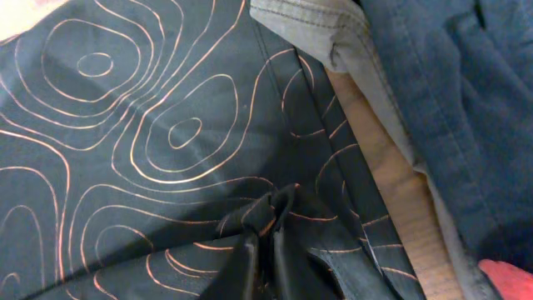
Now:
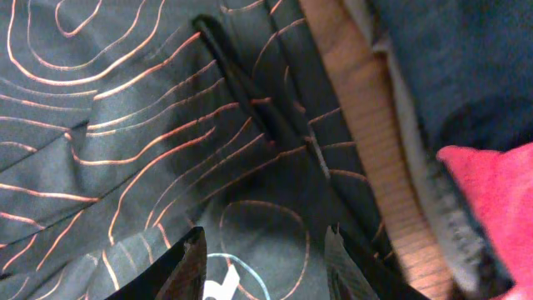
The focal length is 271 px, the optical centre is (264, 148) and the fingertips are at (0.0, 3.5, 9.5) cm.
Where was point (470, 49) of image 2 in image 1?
[496, 182]
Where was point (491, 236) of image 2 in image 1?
out of view
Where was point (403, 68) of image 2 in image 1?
[441, 192]
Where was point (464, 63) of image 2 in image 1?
[492, 193]
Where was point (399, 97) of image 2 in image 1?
[440, 211]
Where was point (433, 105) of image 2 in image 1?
[470, 224]
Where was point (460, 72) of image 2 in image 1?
[490, 200]
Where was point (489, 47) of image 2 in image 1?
[512, 178]
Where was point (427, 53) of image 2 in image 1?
[460, 183]
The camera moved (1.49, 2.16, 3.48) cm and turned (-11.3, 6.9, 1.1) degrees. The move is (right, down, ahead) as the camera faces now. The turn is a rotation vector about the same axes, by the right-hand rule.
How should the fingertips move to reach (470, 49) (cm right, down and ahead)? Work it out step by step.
In image 1: (496, 182)
Lens distortion: small
Without the rotation = (496, 182) rotated by (11.3, -6.9, -1.1) degrees = (444, 124)
Parallax in y = 124 − 49 = 75 px
Pixels from centre = 124 − 148 = -24 px
Depth = (focal length × move down − pixels from centre × move ahead) / parallax = (271 × 2.16 − (-24) × 3.48) / 75 = (585.36 − (-83.52)) / 75 = 668.88 / 75 = 8.9 cm
Right of the camera = (x − centre x) × depth / focal length = (470 − 264) × 8.9 / 271 = 6.8 cm
Down from the camera = (y − centre y) × depth / focal length = (49 − 148) × 8.9 / 271 = -3.3 cm
Offset = (right, down, depth) − fingertips = (6.8, -3.3, 8.9) − (0.0, 3.5, 9.5) = (6.8, -6.8, -0.6) cm
If I closed now, would that point be between the fingertips? no
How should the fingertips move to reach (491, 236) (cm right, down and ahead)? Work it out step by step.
In image 1: out of view, so can't triangulate
Estimated depth ≈ 8.1 cm
Right of the camera = (x − centre x) × depth / focal length = (491 − 264) × 8.1 / 271 = 6.8 cm
Down from the camera = (y − centre y) × depth / focal length = (236 − 148) × 8.1 / 271 = 2.6 cm
Offset = (right, down, depth) − fingertips = (6.8, 2.6, 8.1) − (0.0, 3.5, 9.5) = (6.8, -0.9, -1.4) cm
If I closed now, would that point be between the fingertips? no
